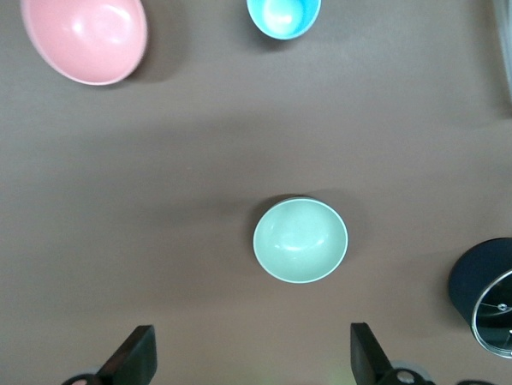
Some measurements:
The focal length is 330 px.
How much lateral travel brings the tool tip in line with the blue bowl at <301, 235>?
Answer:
Right by 5.4 cm
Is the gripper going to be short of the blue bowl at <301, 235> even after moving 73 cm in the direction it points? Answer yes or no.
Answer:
No
